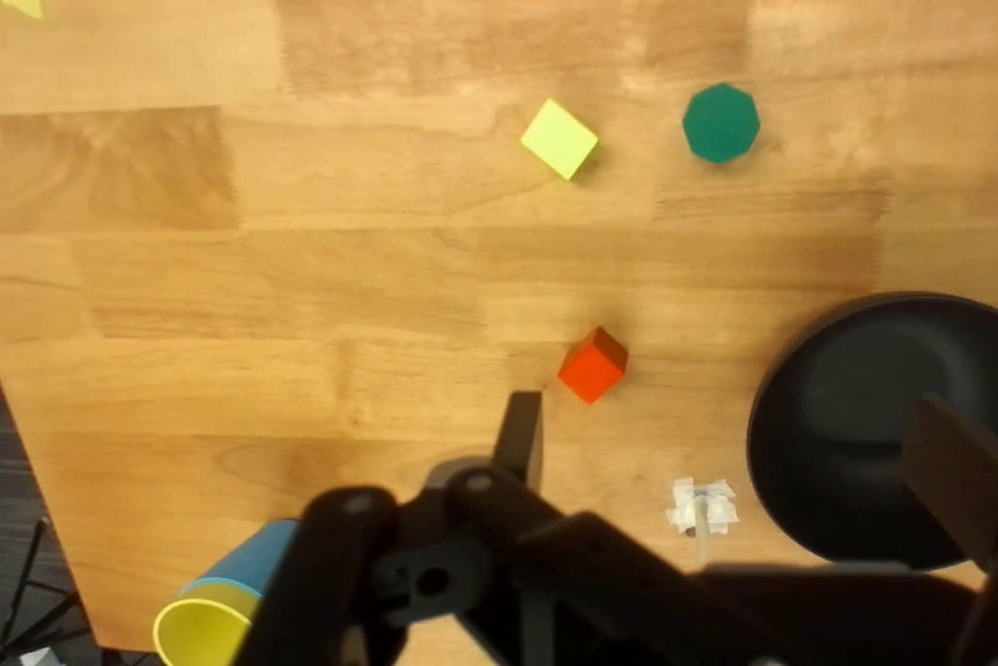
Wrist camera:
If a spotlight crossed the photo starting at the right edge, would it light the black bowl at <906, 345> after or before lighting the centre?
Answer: before
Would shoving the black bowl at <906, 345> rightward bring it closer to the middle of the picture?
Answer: no
